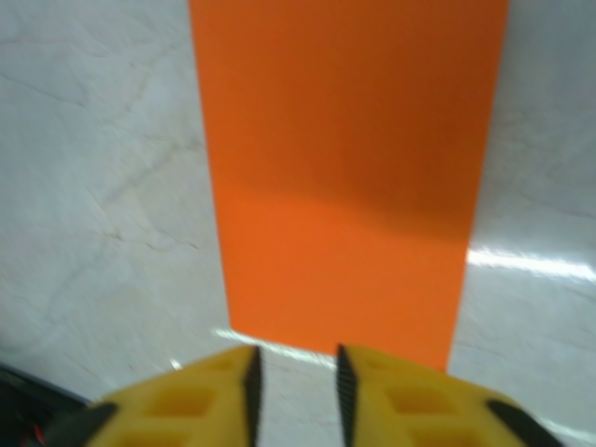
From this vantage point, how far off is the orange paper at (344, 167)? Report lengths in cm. 12.9 centimetres
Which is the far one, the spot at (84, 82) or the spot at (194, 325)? the spot at (194, 325)
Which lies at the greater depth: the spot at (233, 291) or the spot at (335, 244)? the spot at (233, 291)
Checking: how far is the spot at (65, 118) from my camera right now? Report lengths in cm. 17.7 centimetres
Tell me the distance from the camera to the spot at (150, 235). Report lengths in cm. 18.4 centimetres
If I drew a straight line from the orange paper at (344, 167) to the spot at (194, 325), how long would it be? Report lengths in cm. 12.2 centimetres
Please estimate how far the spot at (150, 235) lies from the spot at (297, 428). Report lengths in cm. 12.8 centimetres
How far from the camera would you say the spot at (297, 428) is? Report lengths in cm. 19.4 centimetres
